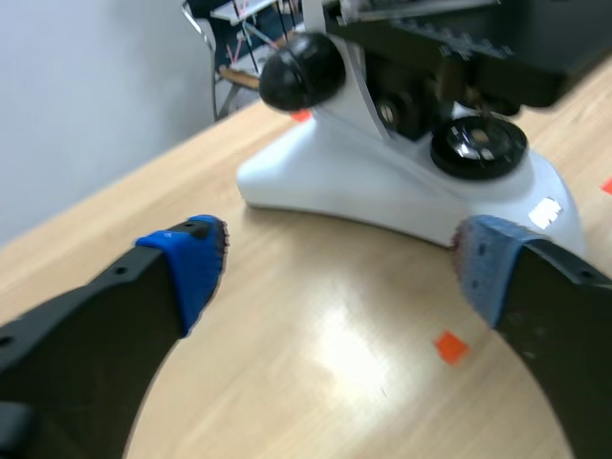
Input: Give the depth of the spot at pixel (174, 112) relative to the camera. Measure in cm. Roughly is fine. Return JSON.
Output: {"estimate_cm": 136}
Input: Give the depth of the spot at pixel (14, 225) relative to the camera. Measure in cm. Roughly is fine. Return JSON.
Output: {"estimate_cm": 108}
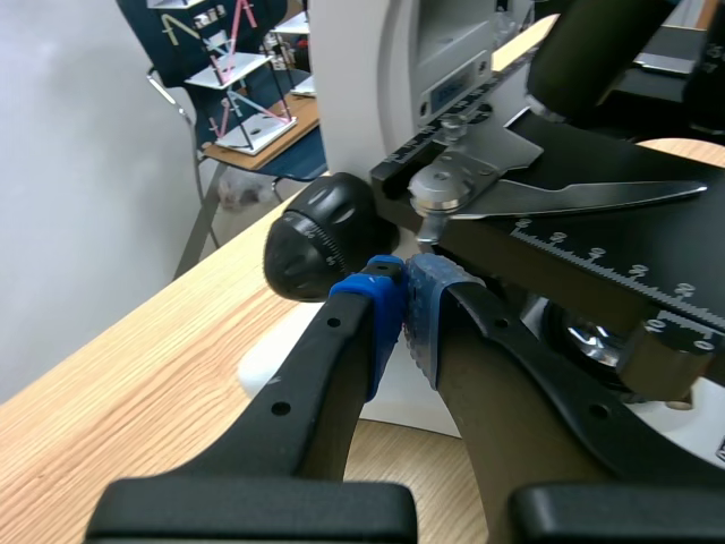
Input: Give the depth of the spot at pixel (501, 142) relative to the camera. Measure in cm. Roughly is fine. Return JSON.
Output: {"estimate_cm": 14}
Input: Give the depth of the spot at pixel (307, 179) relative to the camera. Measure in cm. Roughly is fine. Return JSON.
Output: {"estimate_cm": 99}
